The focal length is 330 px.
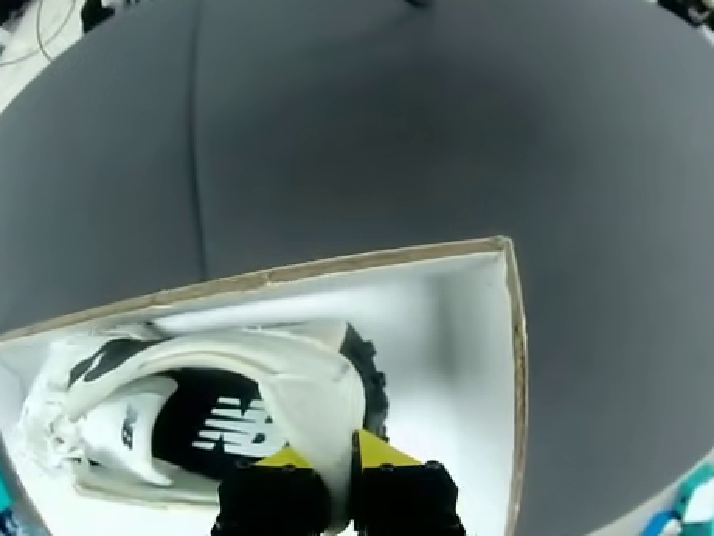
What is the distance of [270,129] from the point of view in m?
0.21

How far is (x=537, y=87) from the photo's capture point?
20.8cm

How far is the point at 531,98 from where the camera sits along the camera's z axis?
0.21m

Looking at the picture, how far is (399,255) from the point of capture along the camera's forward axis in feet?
0.36

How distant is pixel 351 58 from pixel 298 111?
6.0cm

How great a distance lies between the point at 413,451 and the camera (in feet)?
0.65

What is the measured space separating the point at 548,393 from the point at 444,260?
172mm

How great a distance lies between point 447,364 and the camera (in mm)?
195

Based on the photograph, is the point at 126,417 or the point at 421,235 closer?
the point at 126,417

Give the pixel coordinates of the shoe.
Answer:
[216, 424]

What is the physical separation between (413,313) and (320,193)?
0.10m

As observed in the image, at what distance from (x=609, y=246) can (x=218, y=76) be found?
33.4cm

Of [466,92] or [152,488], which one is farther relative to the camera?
[466,92]

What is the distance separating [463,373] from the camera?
7.60 inches

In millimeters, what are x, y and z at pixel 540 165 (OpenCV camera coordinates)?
(134, -78, 206)

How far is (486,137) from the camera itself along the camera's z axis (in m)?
0.21

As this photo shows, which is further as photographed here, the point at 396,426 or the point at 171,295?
the point at 396,426

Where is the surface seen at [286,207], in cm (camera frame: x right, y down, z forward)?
(-4.6, -4.0, 21.0)
